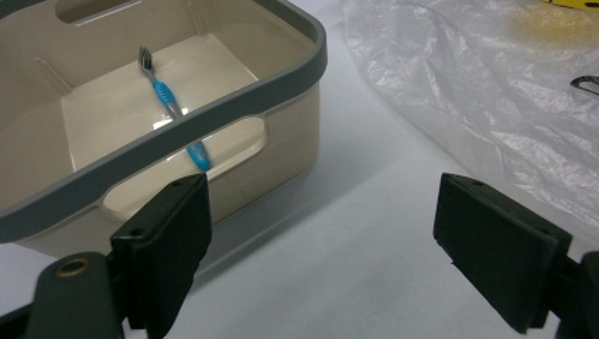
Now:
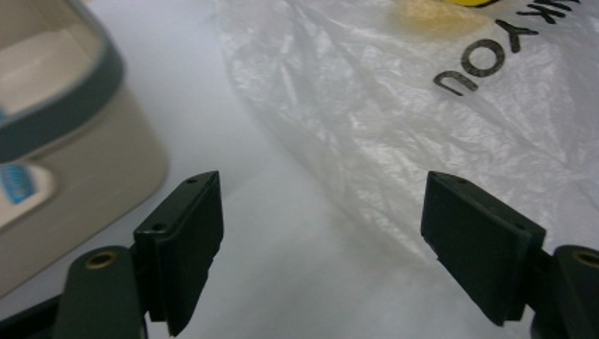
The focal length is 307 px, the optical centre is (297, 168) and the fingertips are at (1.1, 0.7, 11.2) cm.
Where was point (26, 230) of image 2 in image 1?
[232, 179]
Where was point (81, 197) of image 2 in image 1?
[270, 158]
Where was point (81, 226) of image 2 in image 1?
[257, 186]
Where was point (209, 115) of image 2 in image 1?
[350, 106]
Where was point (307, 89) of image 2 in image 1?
[445, 87]
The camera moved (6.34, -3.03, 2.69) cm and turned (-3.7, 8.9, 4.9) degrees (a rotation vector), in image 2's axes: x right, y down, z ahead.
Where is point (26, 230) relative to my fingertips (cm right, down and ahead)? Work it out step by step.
Match in image 1: (232, 179)
Lens distortion: small
With the camera's turn undone = (232, 179) rotated by (3.7, -8.9, -4.9) degrees = (181, 167)
Parallax in x = 181 - 26 = 155 px
Pixels from centre = 181 - 297 = -116 px
Depth = (focal length × move right - pixels from centre × move ahead) / parallax = (307 × 6.34 - (-116) × 2.69) / 155 = (1946.38 - (-312.04)) / 155 = 2258.42 / 155 = 14.6 cm
Right of the camera ≈ -13.1 cm
Down from the camera ≈ 3.0 cm
Offset = (right, down, depth) - fingertips = (-13.1, 3.0, 14.6) - (1.1, 0.7, 11.2) = (-14.2, 2.3, 3.4) cm
Would closing now pinch that exact spot? no
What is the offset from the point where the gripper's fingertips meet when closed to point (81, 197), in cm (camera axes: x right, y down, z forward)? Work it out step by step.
Match in image 1: (270, 158)
Lens distortion: small
With the camera's turn undone = (270, 158) rotated by (3.7, -8.9, -4.9) degrees = (219, 142)
Parallax in x = 219 - 81 = 138 px
Pixels from centre = 219 - 297 = -78 px
Depth = (focal length × move right - pixels from centre × move ahead) / parallax = (307 × 6.34 - (-78) × 2.69) / 138 = (1946.38 - (-209.82)) / 138 = 2156.2 / 138 = 15.6 cm
Right of the camera ≈ -11.1 cm
Down from the camera ≈ 1.5 cm
Offset = (right, down, depth) - fingertips = (-11.1, 1.5, 15.6) - (1.1, 0.7, 11.2) = (-12.2, 0.8, 4.4) cm
Would closing now pinch that exact spot? no
